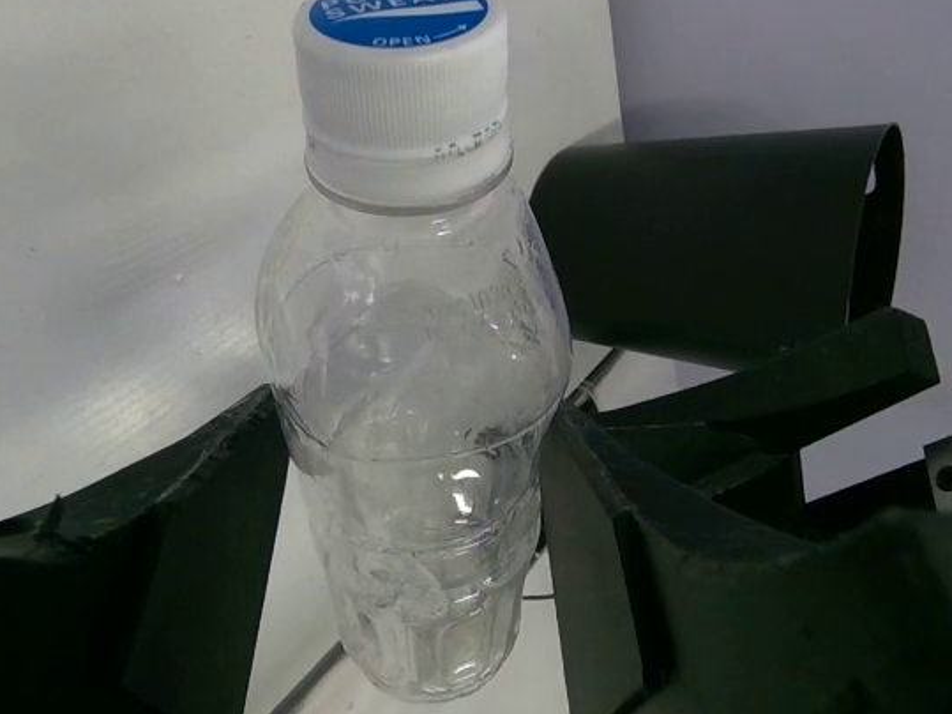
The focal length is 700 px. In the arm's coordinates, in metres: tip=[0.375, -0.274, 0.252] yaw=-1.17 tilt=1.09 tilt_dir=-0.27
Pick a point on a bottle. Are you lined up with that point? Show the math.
Bottle: pixel (410, 310)
Where the gripper would land, going straight down: (23, 324)
Gap right in the picture ≈ -0.025 m (measured parallel to the ground, though from here the point appears right of the landing spot)
Gap up in the picture ≈ 0.023 m
Picture right, in the arm's axes = (cos(yaw), sin(yaw)) = (cos(-1.17), sin(-1.17)) = (0.390, -0.921)
Picture up, in the arm's axes = (-sin(yaw), cos(yaw)) = (0.921, 0.390)
Move = gap right × picture right + gap up × picture up = -0.025 × (0.390, -0.921) + 0.023 × (0.921, 0.390) = (0.011, 0.032) m
Target = tip + move = (0.375, -0.274) + (0.011, 0.032) = (0.386, -0.242) m
Length of the move = √(0.011² + 0.032²) = 0.034 m
Lined up (within 0.02 m)? 0.034 ≥ 0.02, so no
